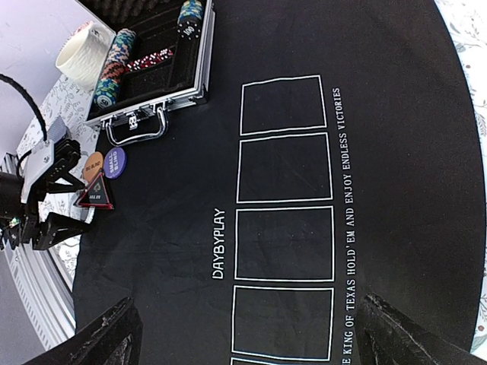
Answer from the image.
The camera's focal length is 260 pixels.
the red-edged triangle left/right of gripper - left
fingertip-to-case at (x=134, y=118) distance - 302 mm
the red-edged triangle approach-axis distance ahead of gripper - 222 mm
